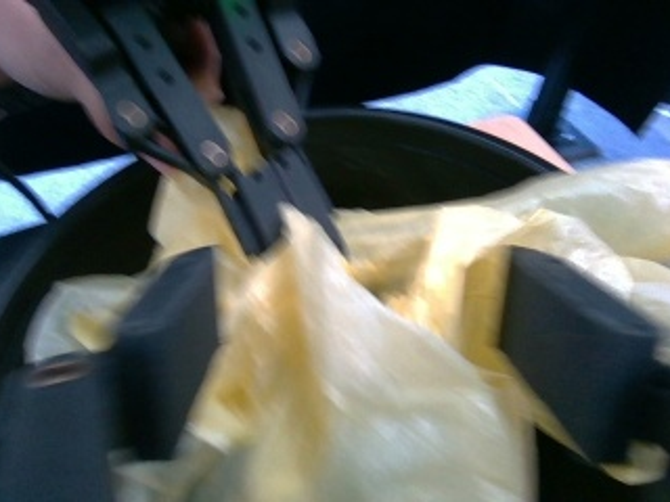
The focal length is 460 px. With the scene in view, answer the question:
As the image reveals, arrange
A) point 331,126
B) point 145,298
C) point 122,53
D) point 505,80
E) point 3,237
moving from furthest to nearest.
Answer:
point 505,80, point 3,237, point 331,126, point 122,53, point 145,298

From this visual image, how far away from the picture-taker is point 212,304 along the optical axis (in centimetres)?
8.9

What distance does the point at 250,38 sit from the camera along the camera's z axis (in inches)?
5.30

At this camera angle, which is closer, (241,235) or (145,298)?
(145,298)

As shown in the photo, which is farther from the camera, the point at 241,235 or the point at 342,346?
the point at 241,235

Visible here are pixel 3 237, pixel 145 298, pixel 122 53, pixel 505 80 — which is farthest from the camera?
pixel 505 80

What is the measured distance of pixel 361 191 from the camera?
241 millimetres

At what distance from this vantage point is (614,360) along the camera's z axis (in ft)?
0.21

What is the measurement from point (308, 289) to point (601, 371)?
53 mm

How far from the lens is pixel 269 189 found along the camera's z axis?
13.2 centimetres

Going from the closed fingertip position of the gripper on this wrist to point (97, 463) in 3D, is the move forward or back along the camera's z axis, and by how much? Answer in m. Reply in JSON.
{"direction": "back", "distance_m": 0.065}

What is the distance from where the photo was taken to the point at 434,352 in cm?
9.5

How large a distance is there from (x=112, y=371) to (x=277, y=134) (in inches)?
3.46

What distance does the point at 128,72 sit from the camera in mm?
125

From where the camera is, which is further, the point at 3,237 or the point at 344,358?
the point at 3,237

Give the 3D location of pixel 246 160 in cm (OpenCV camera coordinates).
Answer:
(-2.7, -2.8, 13.7)

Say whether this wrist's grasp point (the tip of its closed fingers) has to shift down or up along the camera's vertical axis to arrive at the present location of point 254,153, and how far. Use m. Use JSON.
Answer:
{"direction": "up", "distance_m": 0.036}

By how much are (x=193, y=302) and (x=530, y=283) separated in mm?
61

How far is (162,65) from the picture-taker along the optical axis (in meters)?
0.13

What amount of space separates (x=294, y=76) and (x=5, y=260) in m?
0.46

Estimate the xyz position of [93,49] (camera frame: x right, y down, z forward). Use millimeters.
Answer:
(-64, -53, 117)

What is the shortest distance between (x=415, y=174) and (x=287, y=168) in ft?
0.37

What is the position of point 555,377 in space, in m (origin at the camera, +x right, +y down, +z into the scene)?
(0.037, 0.021, 0.078)

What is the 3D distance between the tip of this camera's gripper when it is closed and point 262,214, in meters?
0.04

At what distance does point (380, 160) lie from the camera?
9.18 inches

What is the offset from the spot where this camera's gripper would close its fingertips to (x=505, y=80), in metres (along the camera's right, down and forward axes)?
(0.494, -0.506, 1.231)
